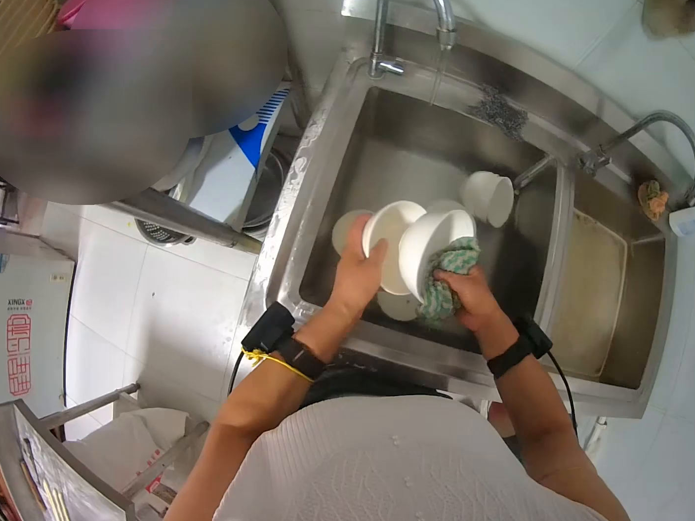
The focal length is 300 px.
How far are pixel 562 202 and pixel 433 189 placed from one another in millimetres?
294

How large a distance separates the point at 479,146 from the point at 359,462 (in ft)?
2.219

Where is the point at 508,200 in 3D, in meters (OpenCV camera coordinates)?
(0.387, -0.144, 0.647)

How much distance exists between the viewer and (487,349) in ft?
1.194

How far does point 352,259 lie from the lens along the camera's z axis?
0.370 metres

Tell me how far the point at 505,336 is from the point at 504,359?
0.030 m

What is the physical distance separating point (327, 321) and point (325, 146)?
296 millimetres

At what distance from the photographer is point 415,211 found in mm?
398

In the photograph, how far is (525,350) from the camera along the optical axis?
33.7 centimetres

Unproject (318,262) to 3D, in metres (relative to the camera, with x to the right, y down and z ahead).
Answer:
(-0.048, 0.003, 0.507)

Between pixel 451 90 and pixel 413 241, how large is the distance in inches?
13.92

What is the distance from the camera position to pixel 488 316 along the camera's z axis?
36.0cm

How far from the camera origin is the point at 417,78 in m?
0.499

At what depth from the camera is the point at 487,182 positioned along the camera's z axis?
2.032ft

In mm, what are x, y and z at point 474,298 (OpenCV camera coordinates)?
(165, 49, 369)

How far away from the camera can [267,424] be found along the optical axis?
266 millimetres

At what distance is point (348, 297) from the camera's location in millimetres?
346
